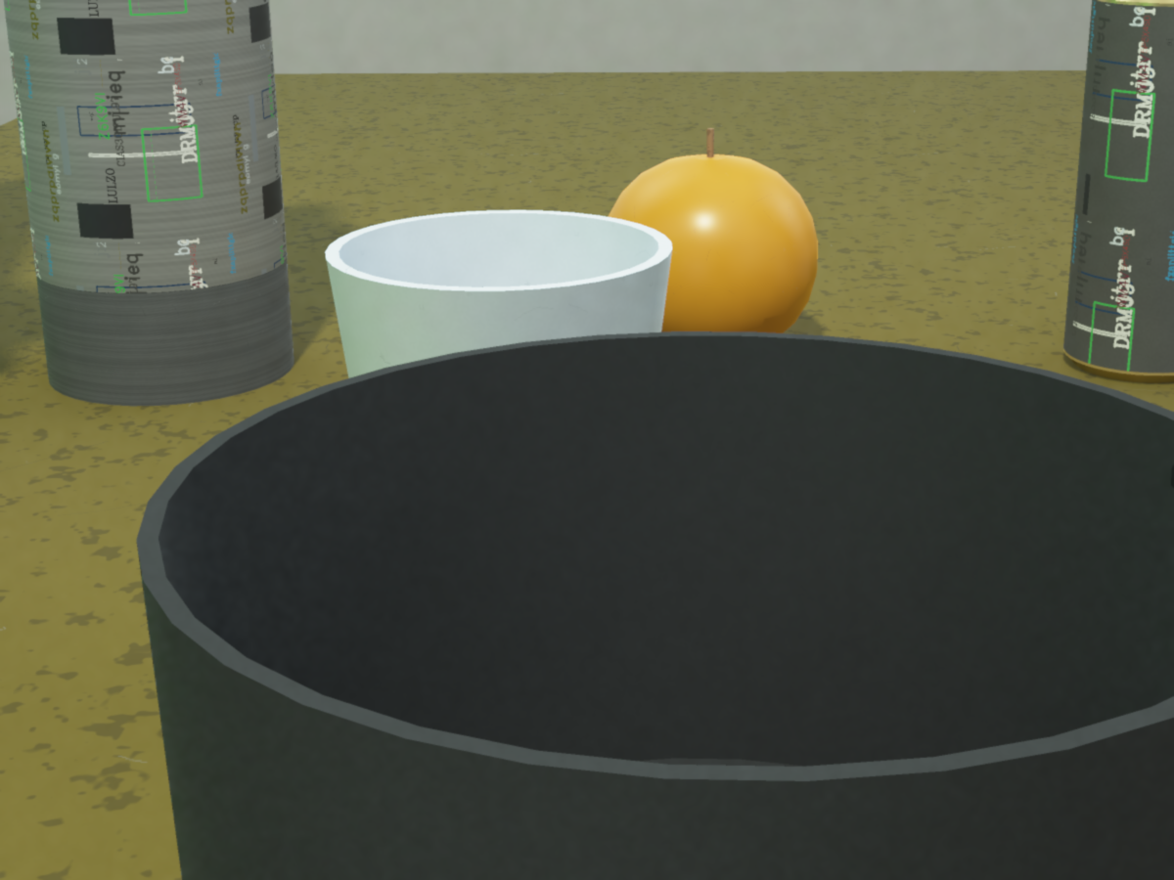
Between point column 1024, row 682 and point column 970, row 153, which is nearer the lens?
=> Point column 1024, row 682
Which has the larger depth value, point column 819, row 298 or point column 511, row 25?
=> Point column 511, row 25
Quick one: depth of point column 561, row 456? A rough figure will do.
=> 34 centimetres
